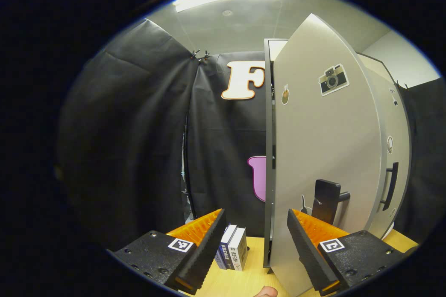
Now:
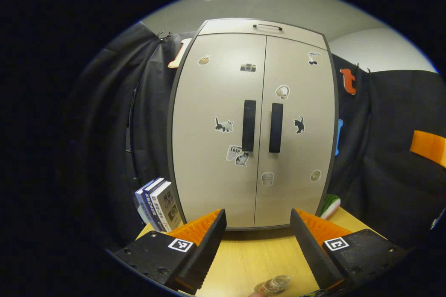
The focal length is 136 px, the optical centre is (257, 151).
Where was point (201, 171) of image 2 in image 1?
hidden
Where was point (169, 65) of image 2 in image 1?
[223, 95]
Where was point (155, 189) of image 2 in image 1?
[231, 239]
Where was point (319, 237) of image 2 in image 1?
on the gripper
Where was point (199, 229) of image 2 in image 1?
on the gripper
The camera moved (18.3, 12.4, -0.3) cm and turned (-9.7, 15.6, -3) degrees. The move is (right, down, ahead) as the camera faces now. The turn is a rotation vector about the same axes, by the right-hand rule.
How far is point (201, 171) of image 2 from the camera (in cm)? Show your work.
Match in image 1: hidden, so can't triangulate
Depth by eye ≈ 35.6 cm
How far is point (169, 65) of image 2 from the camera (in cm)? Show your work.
Match in image 1: (223, 95)
Lens distortion: too large to triangulate
Depth by eye ≈ 50.8 cm
